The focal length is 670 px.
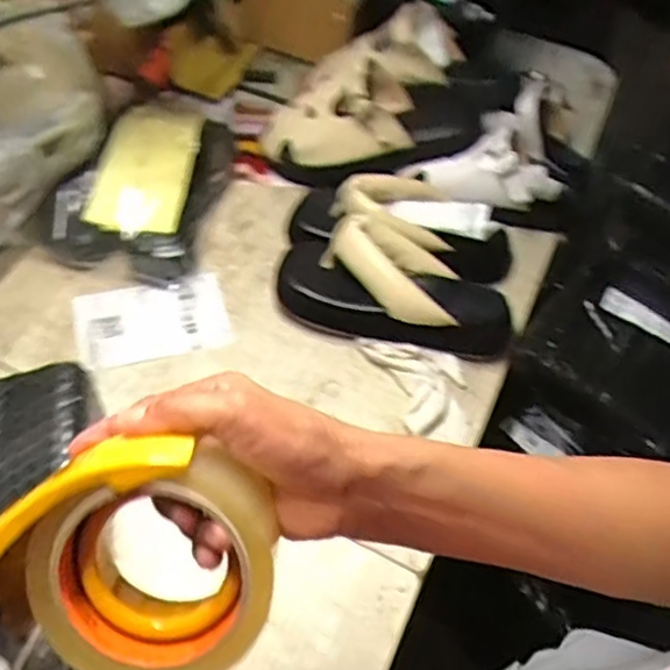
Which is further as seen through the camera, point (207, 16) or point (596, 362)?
point (207, 16)

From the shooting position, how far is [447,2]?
2.757 ft

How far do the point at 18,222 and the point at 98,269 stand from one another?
90mm

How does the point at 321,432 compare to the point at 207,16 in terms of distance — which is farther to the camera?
the point at 207,16

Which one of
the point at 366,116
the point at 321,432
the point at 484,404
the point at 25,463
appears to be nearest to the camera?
the point at 321,432

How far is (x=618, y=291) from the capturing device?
0.713 metres

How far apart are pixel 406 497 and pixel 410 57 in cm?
65.3

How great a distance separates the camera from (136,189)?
719mm

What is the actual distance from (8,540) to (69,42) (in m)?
0.540

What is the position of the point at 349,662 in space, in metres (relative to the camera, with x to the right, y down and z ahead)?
(0.011, 0.256, 0.523)

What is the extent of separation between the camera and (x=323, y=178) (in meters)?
0.812

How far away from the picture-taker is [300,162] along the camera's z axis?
827 mm

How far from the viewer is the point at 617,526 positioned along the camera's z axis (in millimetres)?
326

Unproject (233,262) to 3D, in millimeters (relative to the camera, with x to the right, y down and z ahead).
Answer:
(-116, -83, 765)

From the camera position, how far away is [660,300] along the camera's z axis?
2.274ft

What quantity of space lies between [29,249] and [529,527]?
62.9 cm

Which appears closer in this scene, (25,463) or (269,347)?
(25,463)

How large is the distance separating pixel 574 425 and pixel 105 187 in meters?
0.554

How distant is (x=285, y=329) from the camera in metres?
0.712

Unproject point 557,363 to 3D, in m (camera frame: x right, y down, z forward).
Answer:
(0.219, 0.028, 0.658)

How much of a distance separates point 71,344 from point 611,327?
558 millimetres

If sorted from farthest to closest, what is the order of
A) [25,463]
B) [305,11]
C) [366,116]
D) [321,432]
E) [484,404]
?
[305,11] > [366,116] > [484,404] > [25,463] > [321,432]

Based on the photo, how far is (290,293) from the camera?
2.281ft
